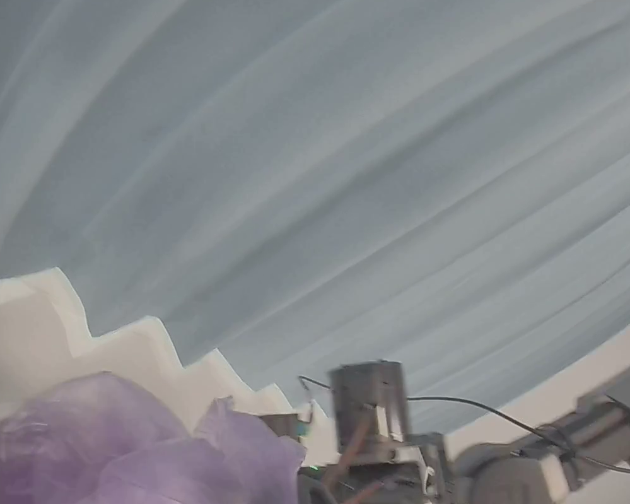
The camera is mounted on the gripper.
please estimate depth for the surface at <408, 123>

446 mm

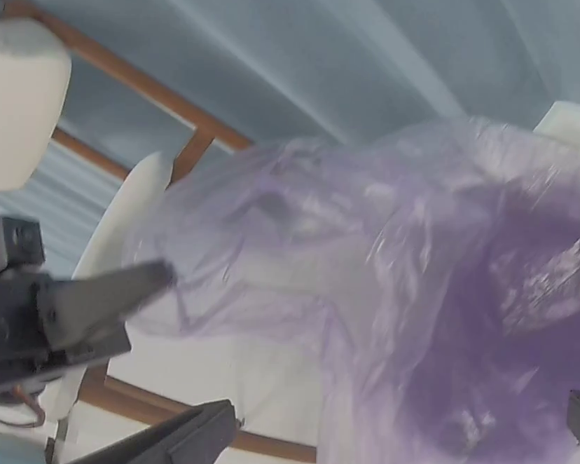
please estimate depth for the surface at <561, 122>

442 mm

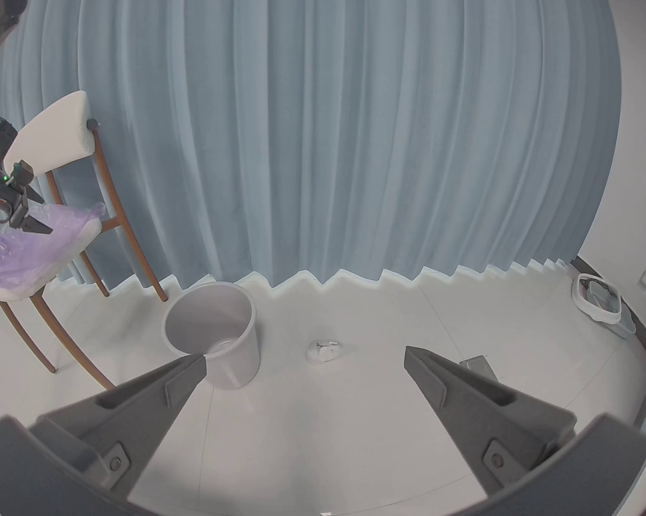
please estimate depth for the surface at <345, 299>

781 mm

